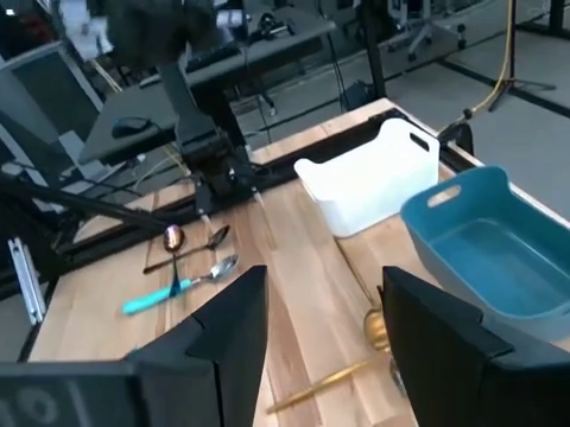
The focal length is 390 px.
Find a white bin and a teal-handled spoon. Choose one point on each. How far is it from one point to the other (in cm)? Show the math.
White bin: pixel (361, 185), depth ~ 52.8 cm
Teal-handled spoon: pixel (223, 267), depth ~ 60.0 cm
Offset across the image ~ 23.6 cm
Depth offset = 60.0 - 52.8 = 7.2 cm
Total distance = sqrt(offset across the image**2 + depth offset**2) = sqrt(23.6**2 + 7.2**2) = 24.7 cm
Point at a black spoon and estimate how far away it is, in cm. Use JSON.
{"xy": [216, 239], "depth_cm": 66.7}
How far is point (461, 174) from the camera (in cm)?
47.6
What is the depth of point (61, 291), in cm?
70.2
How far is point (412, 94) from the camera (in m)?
2.753
